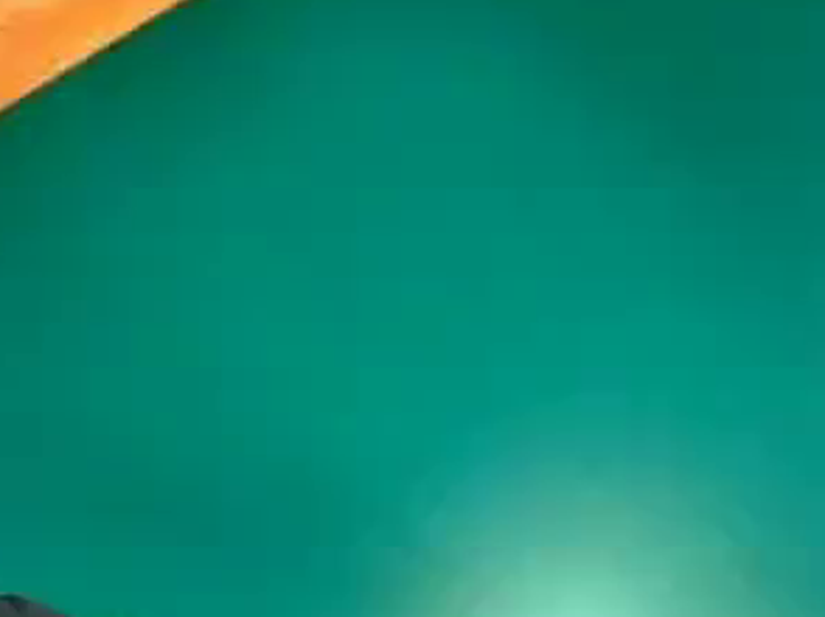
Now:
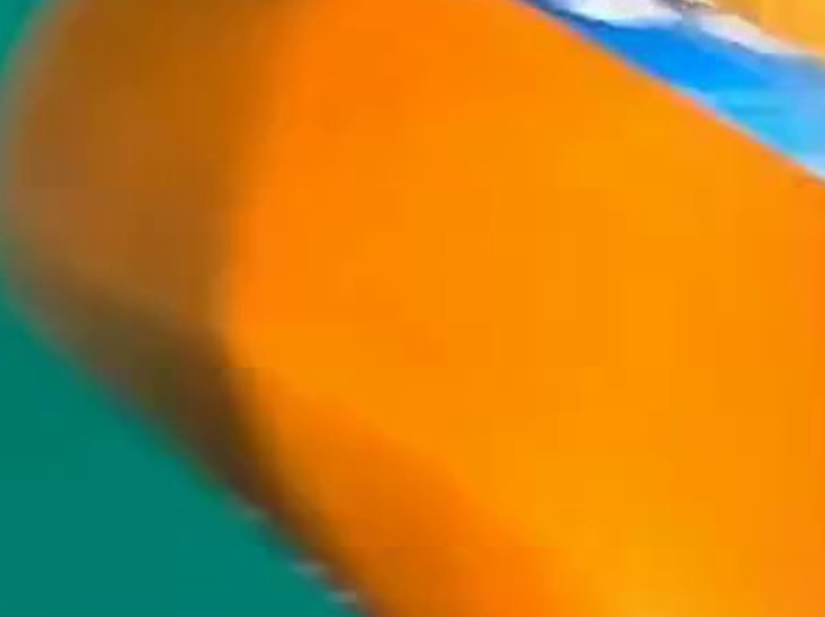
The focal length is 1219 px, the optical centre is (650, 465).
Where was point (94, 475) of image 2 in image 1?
out of view
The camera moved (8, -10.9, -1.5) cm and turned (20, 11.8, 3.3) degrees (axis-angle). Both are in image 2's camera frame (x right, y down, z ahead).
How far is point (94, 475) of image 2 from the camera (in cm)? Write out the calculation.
Match in image 1: out of view, so can't triangulate
Depth ~ 25.1 cm
